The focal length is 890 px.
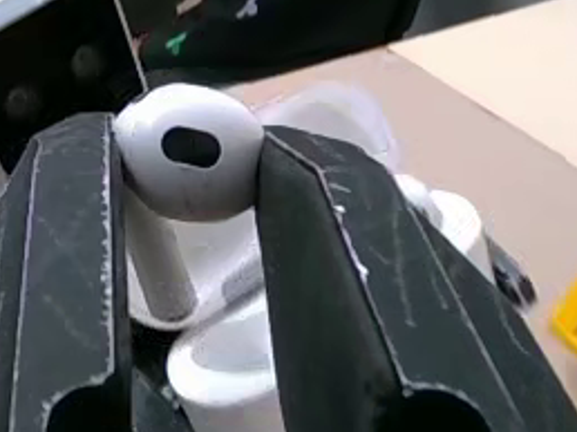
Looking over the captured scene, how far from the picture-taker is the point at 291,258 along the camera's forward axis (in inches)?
3.38

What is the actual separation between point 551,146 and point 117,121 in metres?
0.558

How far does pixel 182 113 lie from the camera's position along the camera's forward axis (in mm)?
98

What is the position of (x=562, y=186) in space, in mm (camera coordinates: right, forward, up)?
(163, 579, 20)

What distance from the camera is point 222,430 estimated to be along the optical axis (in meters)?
0.157

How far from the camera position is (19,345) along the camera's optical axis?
0.199ft

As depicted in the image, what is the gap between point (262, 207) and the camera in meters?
0.098

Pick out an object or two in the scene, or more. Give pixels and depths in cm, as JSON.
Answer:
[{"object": "earbuds", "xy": [191, 153], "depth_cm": 9.6}]

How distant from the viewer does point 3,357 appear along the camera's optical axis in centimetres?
6.0

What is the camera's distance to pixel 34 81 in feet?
0.640

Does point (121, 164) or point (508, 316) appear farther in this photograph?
point (121, 164)

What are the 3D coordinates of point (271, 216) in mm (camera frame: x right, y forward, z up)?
(-2, 94, 0)

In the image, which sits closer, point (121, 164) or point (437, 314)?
point (437, 314)

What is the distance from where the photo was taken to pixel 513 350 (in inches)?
2.72

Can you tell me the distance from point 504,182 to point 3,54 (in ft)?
1.484

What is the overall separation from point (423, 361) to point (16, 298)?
29 millimetres

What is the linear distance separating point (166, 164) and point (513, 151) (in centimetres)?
55.6
